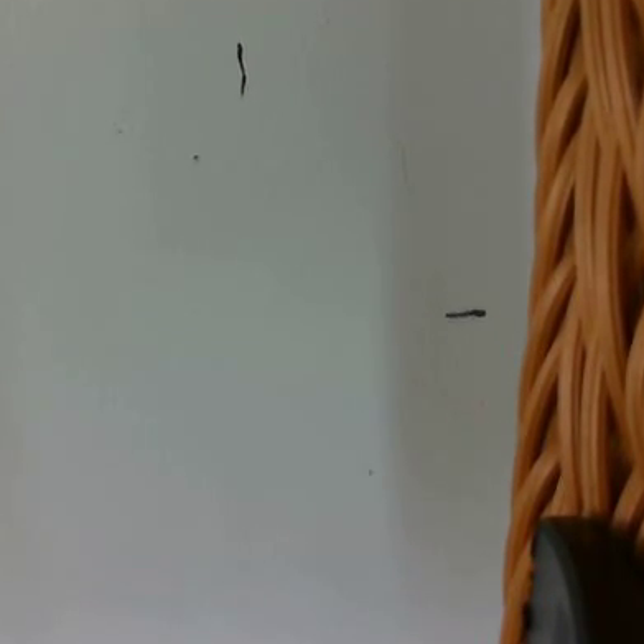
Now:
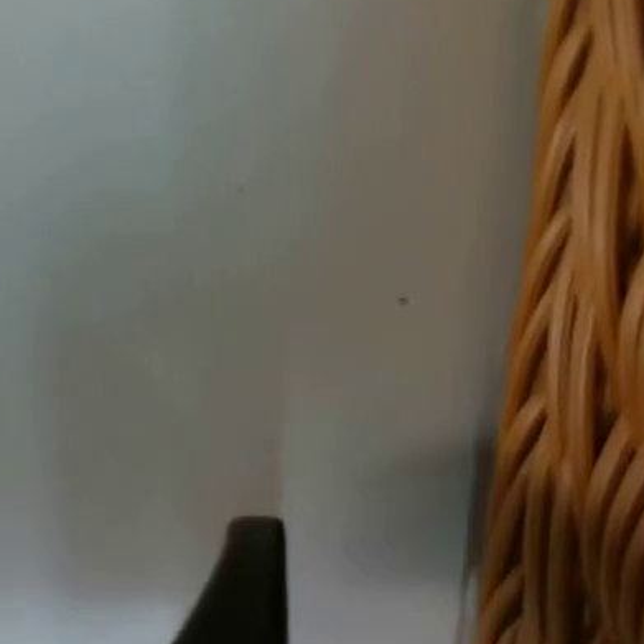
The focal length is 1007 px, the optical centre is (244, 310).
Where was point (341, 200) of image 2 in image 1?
[77, 86]
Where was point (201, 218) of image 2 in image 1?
[4, 97]
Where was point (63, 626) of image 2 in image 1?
out of view
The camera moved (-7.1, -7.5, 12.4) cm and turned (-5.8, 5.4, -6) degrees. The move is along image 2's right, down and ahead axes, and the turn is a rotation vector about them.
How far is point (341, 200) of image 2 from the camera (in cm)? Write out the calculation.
Same point in image 1: (77, 86)
Lens distortion: small
Corrected for the turn = (77, 86) rotated by (5.8, -5.4, 6) degrees = (3, -52)
Shift in x = 3 − 341 = -338 px
Pixels from centre = 3 − 244 = -241 px
Depth = (focal length × move right − pixels from centre × move ahead) / shift = (1007 × (-7.1) − (-241) × 12.4) / (-338) = (-7149.7 − (-2988.4)) / (-338) = -4161.3 / (-338) = 12.3 cm
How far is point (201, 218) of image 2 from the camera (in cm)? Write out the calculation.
Same point in image 1: (4, 97)
Lens distortion: small
Corrected for the turn = (4, 97) rotated by (5.8, -5.4, 6) degrees = (-77, -50)
Shift in x = -77 − 201 = -278 px
Pixels from centre = -77 − 244 = -321 px
Depth = (focal length × move right − pixels from centre × move ahead) / shift = (1007 × (-7.1) − (-321) × 12.4) / (-278) = (-7149.7 − (-3980.4)) / (-278) = -3169.3 / (-278) = 11.4 cm
